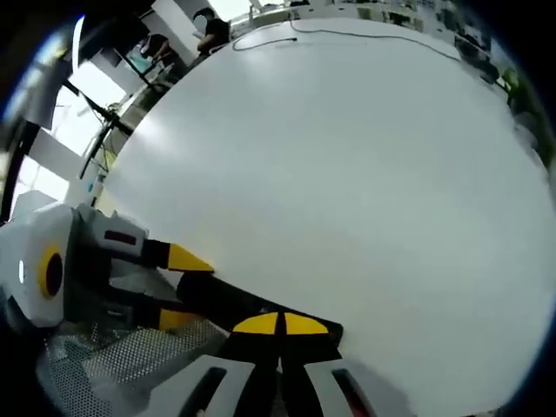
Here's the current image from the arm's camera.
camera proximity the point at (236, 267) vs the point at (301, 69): point at (236, 267)
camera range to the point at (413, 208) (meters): 0.127
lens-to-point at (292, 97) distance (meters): 0.230
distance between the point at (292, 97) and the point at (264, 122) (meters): 0.060
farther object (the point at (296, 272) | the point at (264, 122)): point at (264, 122)
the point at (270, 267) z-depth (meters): 0.148
